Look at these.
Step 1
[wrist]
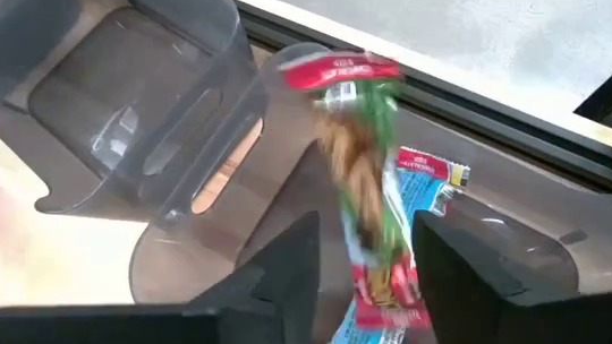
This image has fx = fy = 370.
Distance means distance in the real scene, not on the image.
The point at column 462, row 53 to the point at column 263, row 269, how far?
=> approximately 133.9cm
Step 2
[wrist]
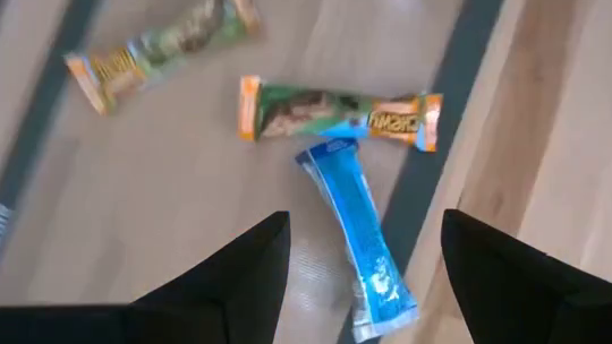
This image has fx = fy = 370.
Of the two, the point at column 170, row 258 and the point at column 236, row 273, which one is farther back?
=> the point at column 170, row 258
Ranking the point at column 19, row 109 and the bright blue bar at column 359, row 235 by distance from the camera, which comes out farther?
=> the point at column 19, row 109
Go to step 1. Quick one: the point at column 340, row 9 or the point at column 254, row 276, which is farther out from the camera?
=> the point at column 340, row 9
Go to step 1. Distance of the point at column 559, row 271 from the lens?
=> approximately 19.2cm
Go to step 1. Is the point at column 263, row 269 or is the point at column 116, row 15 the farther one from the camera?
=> the point at column 116, row 15
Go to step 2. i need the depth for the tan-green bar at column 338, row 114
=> approximately 23.7cm
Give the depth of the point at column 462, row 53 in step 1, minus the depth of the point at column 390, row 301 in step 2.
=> 99.0cm
